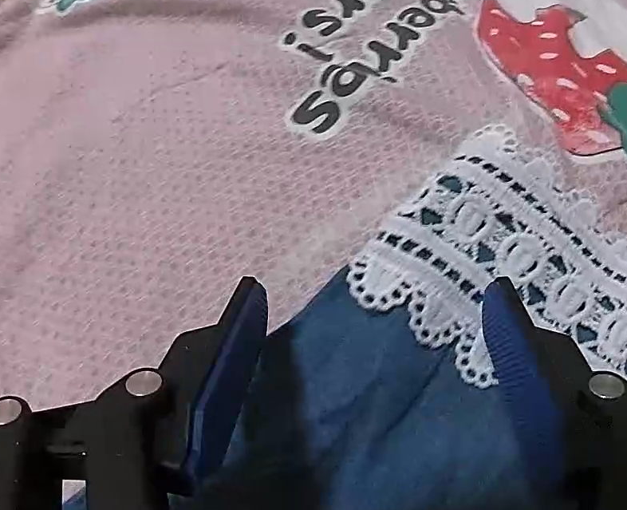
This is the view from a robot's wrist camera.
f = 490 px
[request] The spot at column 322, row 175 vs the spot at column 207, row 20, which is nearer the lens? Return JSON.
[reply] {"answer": "spot at column 322, row 175"}
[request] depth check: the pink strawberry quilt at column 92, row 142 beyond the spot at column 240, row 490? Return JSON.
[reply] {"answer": true}
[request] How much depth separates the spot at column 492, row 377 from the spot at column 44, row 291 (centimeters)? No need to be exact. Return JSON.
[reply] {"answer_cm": 3}
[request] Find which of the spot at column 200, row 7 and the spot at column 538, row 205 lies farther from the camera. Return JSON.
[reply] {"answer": "spot at column 200, row 7"}
